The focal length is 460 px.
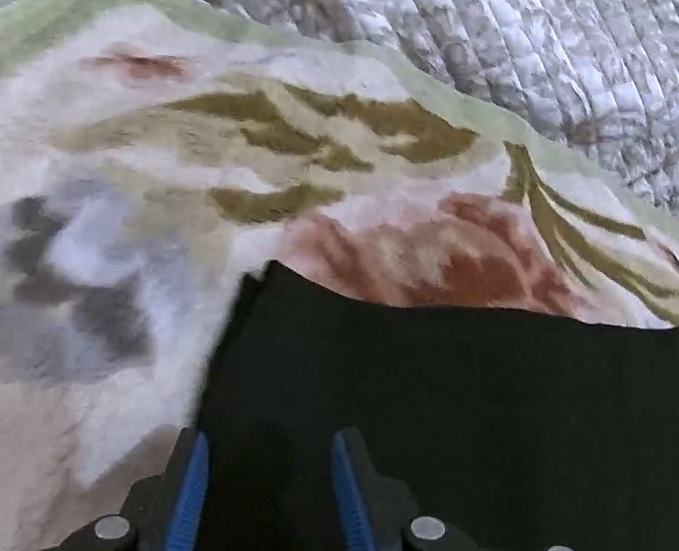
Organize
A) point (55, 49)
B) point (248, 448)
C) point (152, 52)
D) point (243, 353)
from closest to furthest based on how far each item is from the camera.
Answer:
point (248, 448) < point (243, 353) < point (55, 49) < point (152, 52)

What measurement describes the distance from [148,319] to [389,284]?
0.120m

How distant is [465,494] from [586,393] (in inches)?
3.40

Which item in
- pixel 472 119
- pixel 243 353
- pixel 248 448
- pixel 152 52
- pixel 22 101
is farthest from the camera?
pixel 472 119

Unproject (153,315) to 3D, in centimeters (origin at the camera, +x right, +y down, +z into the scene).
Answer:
(-5.4, 1.1, 12.6)

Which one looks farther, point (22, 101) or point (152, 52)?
point (152, 52)

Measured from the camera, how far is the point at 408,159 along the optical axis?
29.1 centimetres

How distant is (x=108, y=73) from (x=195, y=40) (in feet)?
0.338

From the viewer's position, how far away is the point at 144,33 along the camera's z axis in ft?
0.833

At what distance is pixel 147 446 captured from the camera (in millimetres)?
107

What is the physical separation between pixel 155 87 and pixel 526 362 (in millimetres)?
218

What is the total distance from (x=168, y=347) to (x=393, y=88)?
0.261 meters

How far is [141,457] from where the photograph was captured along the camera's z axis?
0.105 m

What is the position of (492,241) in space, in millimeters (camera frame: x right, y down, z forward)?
(87, -20, 247)

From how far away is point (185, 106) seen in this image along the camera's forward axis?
0.608ft

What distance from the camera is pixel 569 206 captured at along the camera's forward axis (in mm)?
340

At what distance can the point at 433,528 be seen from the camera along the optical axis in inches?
2.92

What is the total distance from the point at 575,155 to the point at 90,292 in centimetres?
43.8

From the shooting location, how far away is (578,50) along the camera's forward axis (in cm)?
38.1

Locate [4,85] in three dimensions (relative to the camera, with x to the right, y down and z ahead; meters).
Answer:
(-0.154, -0.098, 0.162)

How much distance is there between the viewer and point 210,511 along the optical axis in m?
0.107

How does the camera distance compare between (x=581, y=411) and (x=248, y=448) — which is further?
(x=581, y=411)

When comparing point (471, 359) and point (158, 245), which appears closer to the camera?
point (158, 245)
